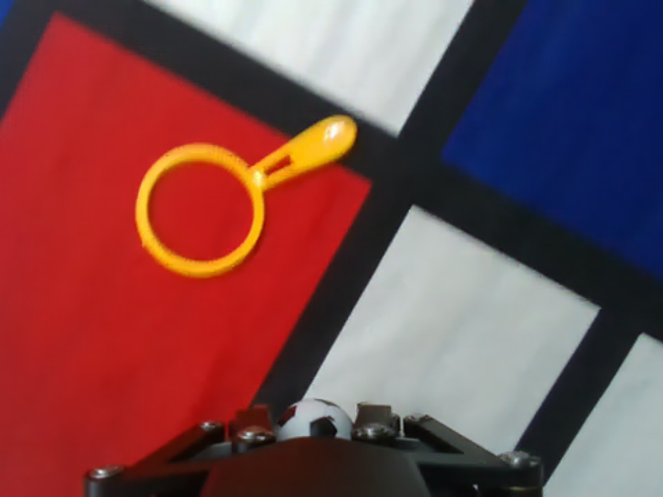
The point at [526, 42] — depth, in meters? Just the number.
0.278

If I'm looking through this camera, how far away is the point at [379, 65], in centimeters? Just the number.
28.3

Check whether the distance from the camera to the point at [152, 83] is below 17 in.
yes

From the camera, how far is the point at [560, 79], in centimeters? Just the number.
27.9

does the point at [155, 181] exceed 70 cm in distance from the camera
no

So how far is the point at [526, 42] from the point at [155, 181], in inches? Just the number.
7.1

